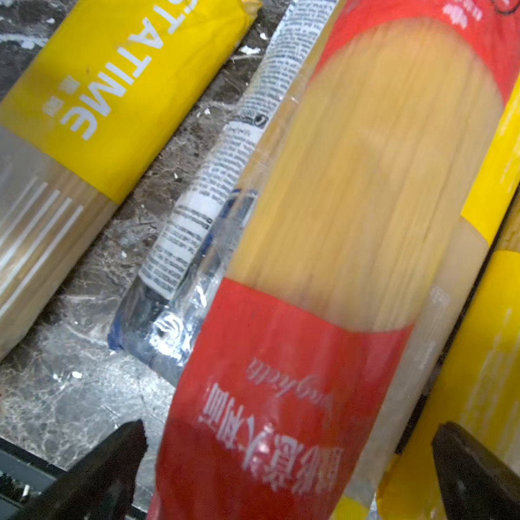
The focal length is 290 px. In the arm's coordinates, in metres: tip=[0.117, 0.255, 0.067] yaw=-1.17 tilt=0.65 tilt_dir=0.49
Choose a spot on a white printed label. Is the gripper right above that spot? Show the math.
White printed label: pixel (200, 203)
Where the gripper would land: (284, 435)
Offset right in the image ≈ -0.040 m
Offset up in the image ≈ 0.083 m
Image right, in the arm's axes = (cos(yaw), sin(yaw)) = (cos(-1.17), sin(-1.17)) = (0.390, -0.921)
Image up, in the arm's axes = (-sin(yaw), cos(yaw)) = (0.921, 0.390)
Move = offset right × image right + offset up × image up = -0.040 × (0.390, -0.921) + 0.083 × (0.921, 0.390) = (0.061, 0.069) m
New position = tip + move = (0.117, 0.255) + (0.061, 0.069) = (0.178, 0.324) m
Length of the move = √(0.061² + 0.069²) = 0.092 m
Lined up (within 0.02 m)? 0.092 ≥ 0.02, so no
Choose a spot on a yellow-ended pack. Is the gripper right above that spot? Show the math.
Yellow-ended pack: pixel (99, 102)
Where the gripper would land: (284, 435)
Offset right in the image ≈ -0.094 m
Offset up in the image ≈ 0.135 m
Image right, in the arm's axes = (cos(yaw), sin(yaw)) = (cos(-1.17), sin(-1.17)) = (0.390, -0.921)
Image up, in the arm's axes = (-sin(yaw), cos(yaw)) = (0.921, 0.390)
Move = offset right × image right + offset up × image up = -0.094 × (0.390, -0.921) + 0.135 × (0.921, 0.390) = (0.088, 0.139) m
New position = tip + move = (0.117, 0.255) + (0.088, 0.139) = (0.205, 0.394) m
Length of the move = √(0.088² + 0.139²) = 0.165 m
Lined up (within 0.02 m)? 0.165 ≥ 0.02, so no
